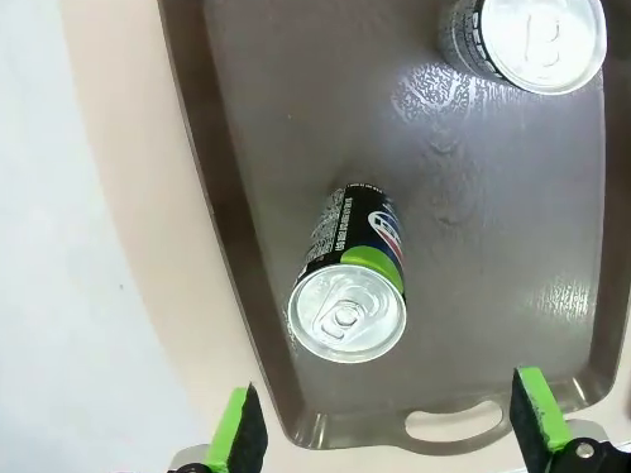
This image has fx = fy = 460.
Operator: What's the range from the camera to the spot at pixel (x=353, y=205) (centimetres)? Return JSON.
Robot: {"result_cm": 24.9}
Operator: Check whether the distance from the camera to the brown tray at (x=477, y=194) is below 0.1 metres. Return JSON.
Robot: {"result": false}
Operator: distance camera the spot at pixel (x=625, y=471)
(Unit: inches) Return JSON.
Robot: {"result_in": 3.3}
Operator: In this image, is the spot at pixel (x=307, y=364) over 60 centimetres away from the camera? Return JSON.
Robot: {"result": false}
